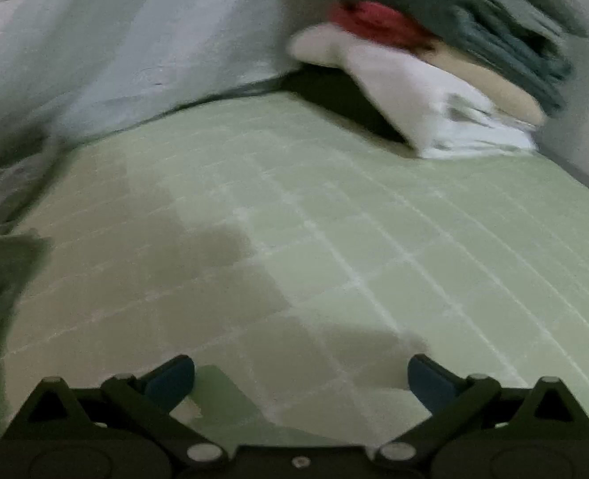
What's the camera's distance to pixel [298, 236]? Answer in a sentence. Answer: The camera is 22.0cm from pixel [298, 236].
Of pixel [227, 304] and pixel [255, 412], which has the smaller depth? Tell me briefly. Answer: Going with pixel [255, 412].
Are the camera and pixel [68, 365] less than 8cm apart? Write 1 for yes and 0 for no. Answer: 0
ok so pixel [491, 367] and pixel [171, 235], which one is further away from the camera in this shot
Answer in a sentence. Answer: Pixel [171, 235] sits farther back.
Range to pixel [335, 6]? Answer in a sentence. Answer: Its depth is about 33.0cm.
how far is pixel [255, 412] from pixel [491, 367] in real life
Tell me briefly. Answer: 11.9cm or so.
